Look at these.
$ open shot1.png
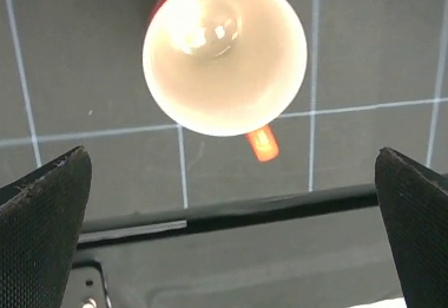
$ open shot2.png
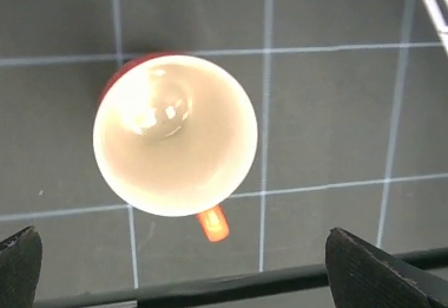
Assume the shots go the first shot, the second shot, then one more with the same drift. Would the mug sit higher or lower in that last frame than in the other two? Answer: lower
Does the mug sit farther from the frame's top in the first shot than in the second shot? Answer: no
